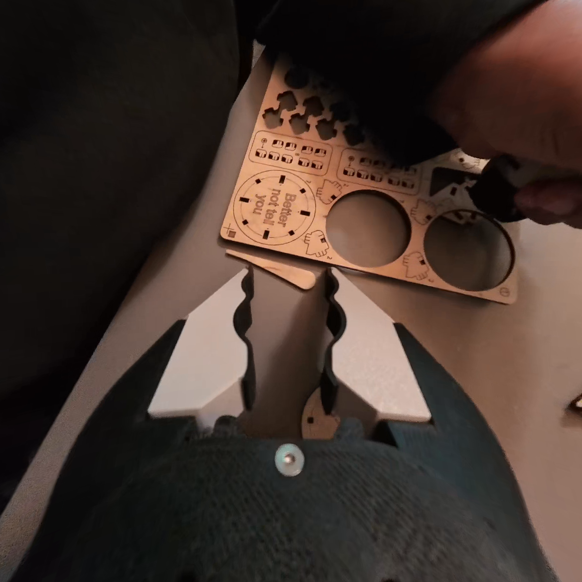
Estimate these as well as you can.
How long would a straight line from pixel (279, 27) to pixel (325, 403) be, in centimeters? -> approximately 23.3 centimeters
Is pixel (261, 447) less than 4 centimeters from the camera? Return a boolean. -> false
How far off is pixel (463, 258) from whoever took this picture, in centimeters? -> approximately 15.4 centimeters
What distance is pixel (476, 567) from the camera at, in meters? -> approximately 0.038 meters
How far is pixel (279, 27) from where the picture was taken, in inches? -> approximately 6.3 inches
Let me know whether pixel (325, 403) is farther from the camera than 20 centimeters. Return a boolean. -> false
